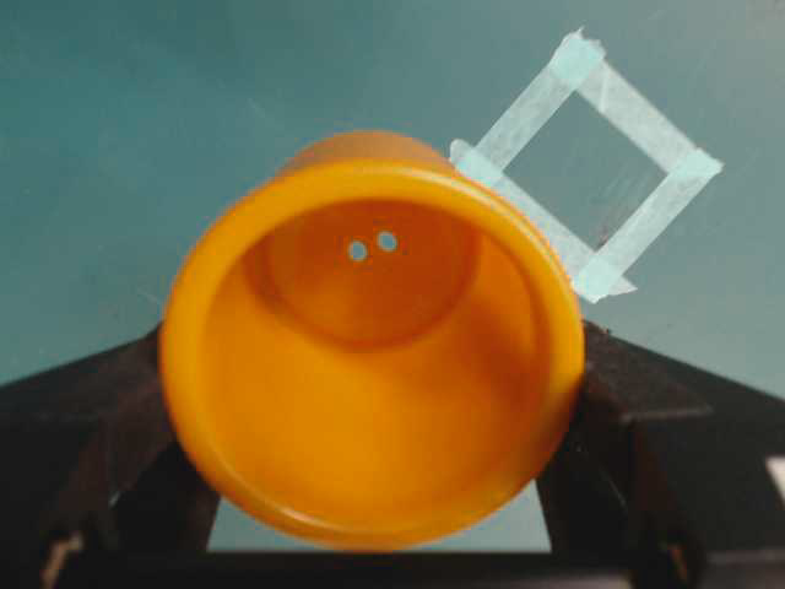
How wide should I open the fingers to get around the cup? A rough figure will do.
6 cm
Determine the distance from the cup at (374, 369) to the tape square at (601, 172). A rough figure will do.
13 cm
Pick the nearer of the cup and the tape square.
the cup
